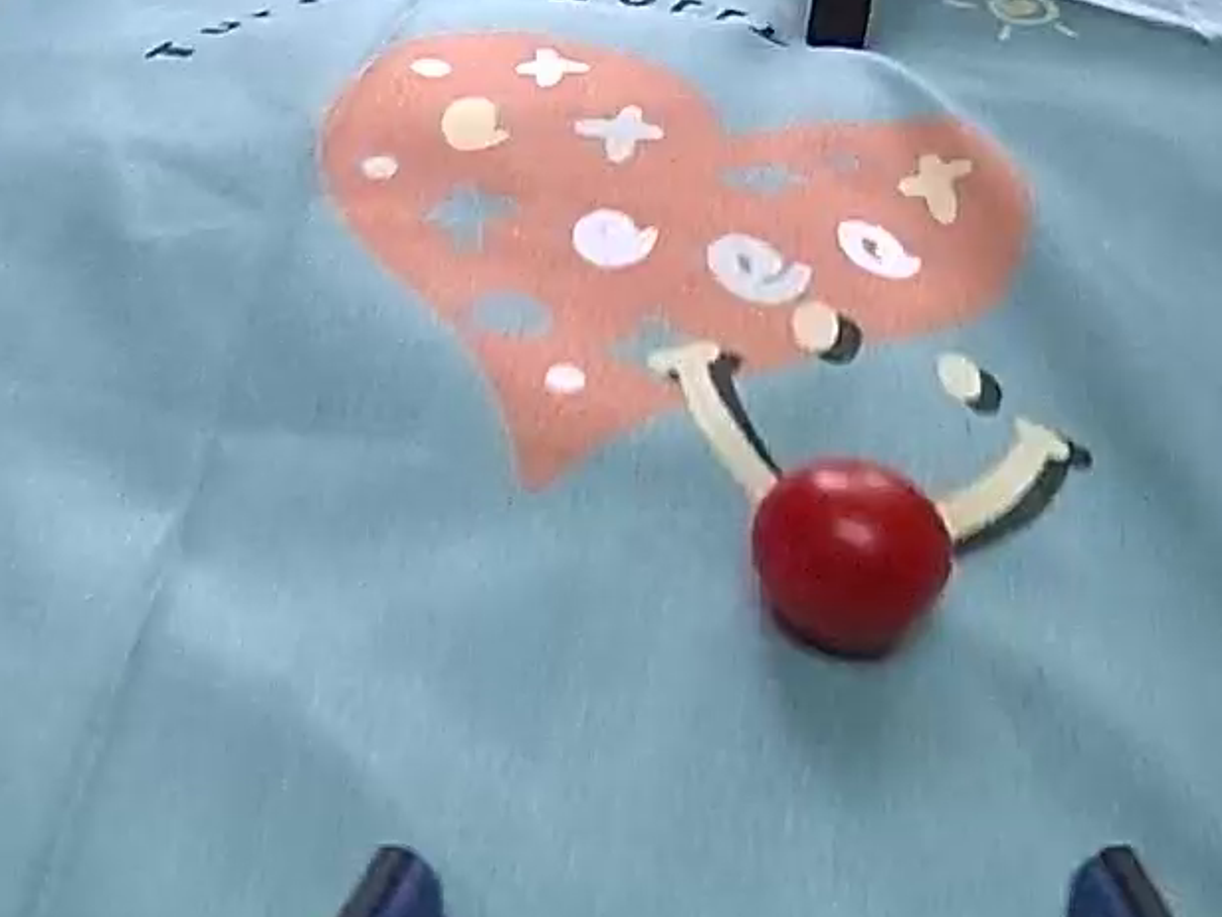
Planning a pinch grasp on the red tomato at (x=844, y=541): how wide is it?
2.9 centimeters.
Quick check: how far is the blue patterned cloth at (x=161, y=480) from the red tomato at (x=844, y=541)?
11.2 centimeters.
